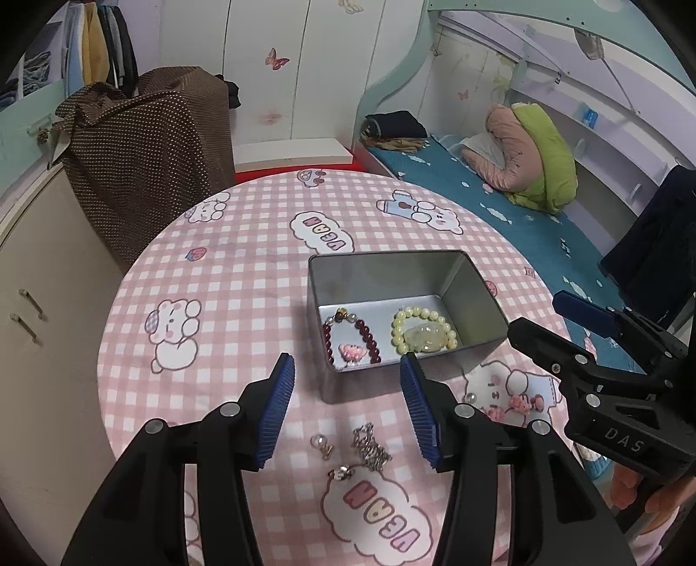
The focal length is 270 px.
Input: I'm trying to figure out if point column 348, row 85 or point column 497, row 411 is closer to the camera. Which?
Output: Point column 497, row 411.
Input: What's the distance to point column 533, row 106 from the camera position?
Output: 99.9 cm.
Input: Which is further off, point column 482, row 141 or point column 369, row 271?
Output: Point column 482, row 141.
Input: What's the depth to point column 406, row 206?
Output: 39.9 cm.
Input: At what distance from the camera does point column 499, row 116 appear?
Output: 112.5 cm.
